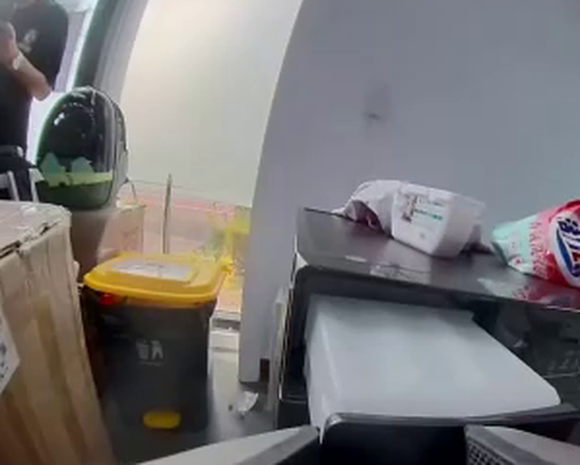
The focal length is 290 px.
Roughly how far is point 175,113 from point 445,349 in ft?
4.864

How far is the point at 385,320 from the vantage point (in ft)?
0.661

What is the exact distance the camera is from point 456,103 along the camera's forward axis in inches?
40.06

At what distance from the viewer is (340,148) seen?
1072mm

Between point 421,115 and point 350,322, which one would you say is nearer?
point 350,322

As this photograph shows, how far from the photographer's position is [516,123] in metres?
1.006

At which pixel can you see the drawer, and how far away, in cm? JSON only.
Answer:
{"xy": [421, 357], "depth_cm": 15.8}

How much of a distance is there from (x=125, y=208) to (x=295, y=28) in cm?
89.0

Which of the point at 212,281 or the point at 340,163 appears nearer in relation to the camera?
the point at 212,281

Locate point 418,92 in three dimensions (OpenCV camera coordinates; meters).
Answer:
(0.453, -0.564, 1.023)

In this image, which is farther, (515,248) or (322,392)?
(515,248)

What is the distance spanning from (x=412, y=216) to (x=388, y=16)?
0.986m

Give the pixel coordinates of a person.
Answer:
[12,47]

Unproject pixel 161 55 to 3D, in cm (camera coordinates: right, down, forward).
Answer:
(-62.8, -81.7, 133.3)

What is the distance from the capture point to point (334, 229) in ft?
1.467

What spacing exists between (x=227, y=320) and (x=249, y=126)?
932mm

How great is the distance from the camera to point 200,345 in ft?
2.836

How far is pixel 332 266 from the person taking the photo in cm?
24.7

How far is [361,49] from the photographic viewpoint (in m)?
1.006
